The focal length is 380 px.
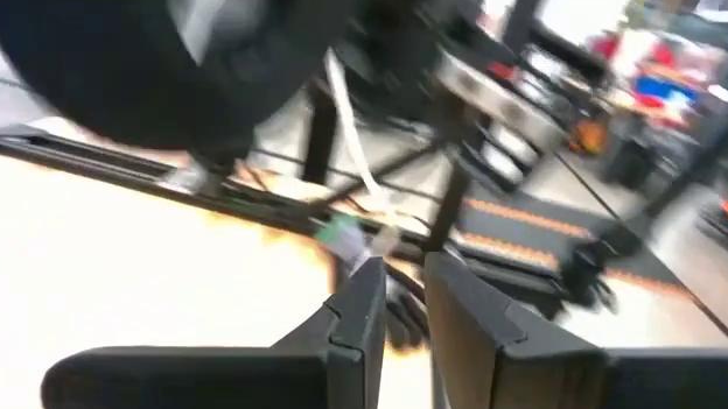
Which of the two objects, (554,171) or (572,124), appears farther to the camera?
(554,171)

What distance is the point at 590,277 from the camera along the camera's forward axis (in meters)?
0.569

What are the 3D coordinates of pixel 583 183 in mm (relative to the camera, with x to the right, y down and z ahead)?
(2123, -202, 3607)

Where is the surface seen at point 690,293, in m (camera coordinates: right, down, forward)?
(2.016, 0.549, 2.286)

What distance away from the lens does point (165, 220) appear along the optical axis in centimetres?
54.6

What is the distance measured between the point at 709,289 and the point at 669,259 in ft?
1.045

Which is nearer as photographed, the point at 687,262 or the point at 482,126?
the point at 482,126

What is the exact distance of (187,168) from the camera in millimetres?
641

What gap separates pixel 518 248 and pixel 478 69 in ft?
7.158

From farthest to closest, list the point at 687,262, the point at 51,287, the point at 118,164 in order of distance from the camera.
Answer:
the point at 687,262 → the point at 118,164 → the point at 51,287

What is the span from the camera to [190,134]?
0.076 m

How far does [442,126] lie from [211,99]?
11.1cm

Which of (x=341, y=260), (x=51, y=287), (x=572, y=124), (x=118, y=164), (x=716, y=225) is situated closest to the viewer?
(x=572, y=124)

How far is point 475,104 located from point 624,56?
4747 millimetres

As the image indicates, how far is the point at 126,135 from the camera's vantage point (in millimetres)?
69

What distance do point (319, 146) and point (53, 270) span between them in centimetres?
64.4

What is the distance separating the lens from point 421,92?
0.148 m

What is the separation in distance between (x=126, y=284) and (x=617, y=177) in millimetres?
4304

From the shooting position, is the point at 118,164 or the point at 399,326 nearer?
the point at 399,326

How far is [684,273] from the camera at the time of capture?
8.226ft

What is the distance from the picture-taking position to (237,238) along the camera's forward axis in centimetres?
55.4

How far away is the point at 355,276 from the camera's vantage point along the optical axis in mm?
87

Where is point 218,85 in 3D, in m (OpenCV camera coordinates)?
(-0.027, -0.022, 0.071)
